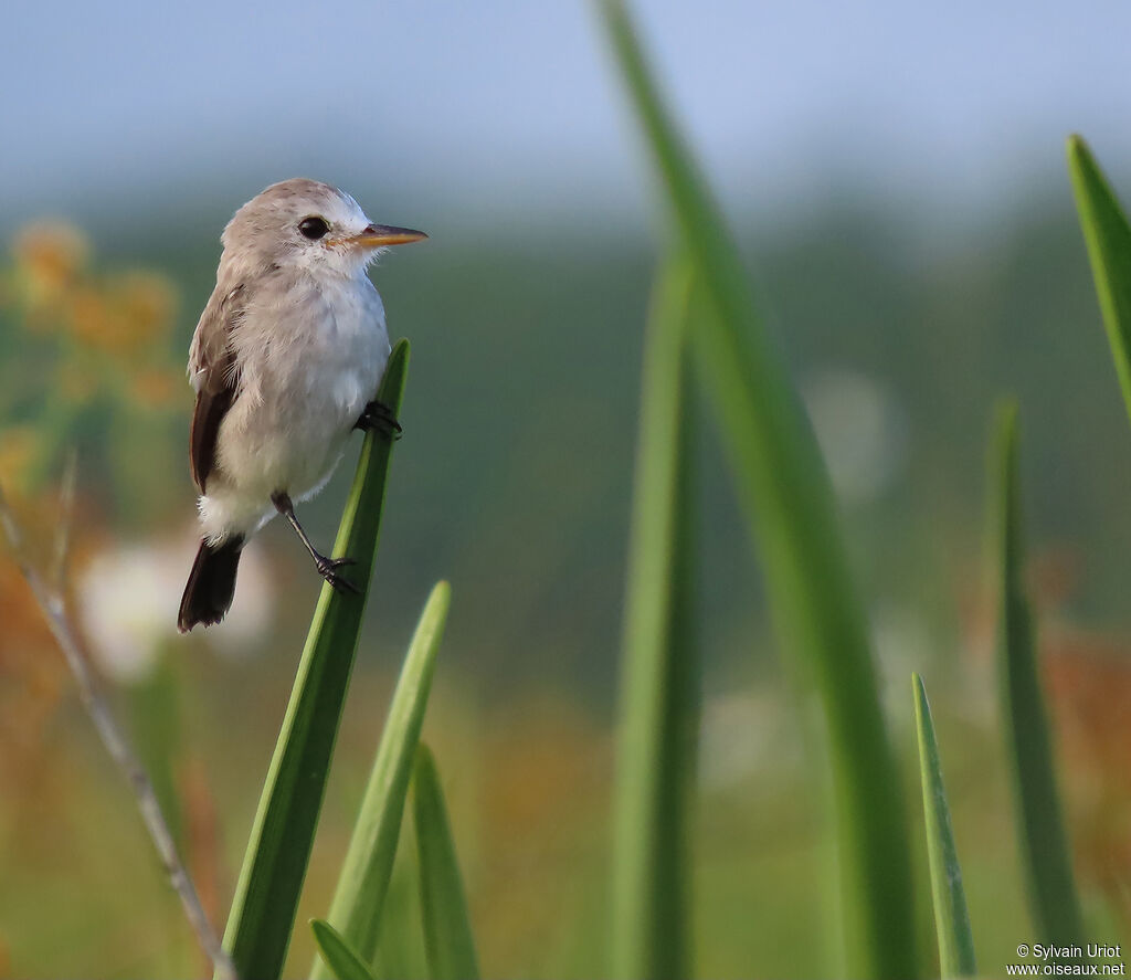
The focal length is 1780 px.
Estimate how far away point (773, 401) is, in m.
0.28
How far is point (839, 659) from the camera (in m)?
0.28
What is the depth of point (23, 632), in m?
0.52
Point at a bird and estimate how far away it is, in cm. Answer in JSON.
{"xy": [282, 375], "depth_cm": 44.3}
